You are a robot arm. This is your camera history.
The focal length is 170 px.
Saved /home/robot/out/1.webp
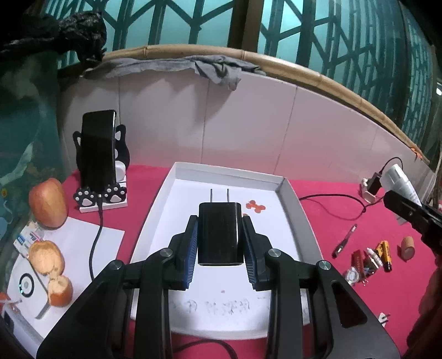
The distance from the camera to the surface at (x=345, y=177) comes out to 47.9 centimeters.
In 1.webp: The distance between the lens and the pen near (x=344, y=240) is 27.2 centimeters.
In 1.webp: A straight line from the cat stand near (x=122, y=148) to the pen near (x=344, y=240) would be 50.1 centimeters long.
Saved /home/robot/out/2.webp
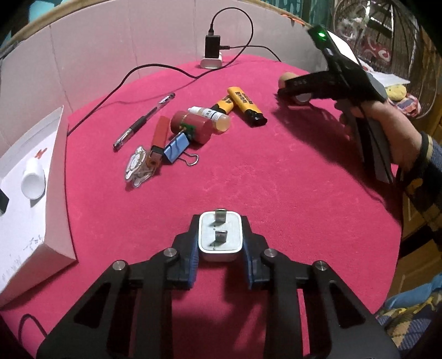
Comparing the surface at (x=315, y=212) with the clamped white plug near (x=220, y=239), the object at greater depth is the surface at (x=315, y=212).
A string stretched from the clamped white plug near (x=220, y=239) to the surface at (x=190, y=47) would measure 52.8 centimeters.
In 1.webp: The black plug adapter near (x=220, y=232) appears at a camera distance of 10.6 centimeters.
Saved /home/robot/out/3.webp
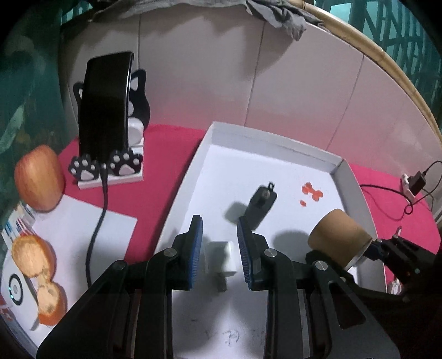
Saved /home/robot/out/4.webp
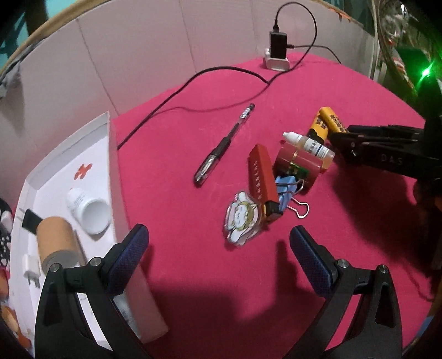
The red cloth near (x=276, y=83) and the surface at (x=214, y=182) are 24.9 centimeters apart.
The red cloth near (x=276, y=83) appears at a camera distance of 27.7 centimeters.
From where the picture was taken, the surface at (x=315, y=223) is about 12.6 centimeters away.
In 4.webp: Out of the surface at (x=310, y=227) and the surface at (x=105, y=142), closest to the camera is the surface at (x=310, y=227).
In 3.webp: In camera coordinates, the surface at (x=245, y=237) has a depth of 9.1 centimeters.
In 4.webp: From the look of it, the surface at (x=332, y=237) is 11.6 centimeters from the camera.
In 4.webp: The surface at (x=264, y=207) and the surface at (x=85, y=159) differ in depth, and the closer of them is the surface at (x=264, y=207).
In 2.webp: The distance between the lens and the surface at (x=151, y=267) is 6.5 centimeters.
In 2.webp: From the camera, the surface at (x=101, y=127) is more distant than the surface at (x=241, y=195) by 6.7 centimeters.
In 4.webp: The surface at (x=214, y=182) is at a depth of 16.5 centimeters.
